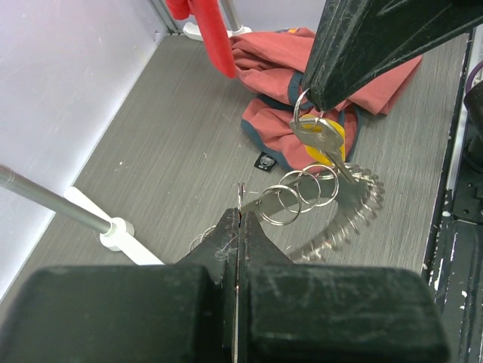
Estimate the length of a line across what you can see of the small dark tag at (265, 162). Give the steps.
True span ≈ 3.6 cm
Edges: (257, 158), (274, 167)
Span in pixels = sqrt((274 - 257)^2 + (167 - 158)^2) = 19 px
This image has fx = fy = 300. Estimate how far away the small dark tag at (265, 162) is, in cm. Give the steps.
Distance from the camera = focal length * true span / span in pixels = 300 * 3.6 / 19 = 56.8 cm
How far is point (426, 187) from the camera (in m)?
0.420
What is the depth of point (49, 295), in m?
0.033
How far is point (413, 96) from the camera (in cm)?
48.8
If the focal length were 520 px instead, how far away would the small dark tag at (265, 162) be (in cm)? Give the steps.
Distance from the camera = focal length * true span / span in pixels = 520 * 3.6 / 19 = 98.5 cm
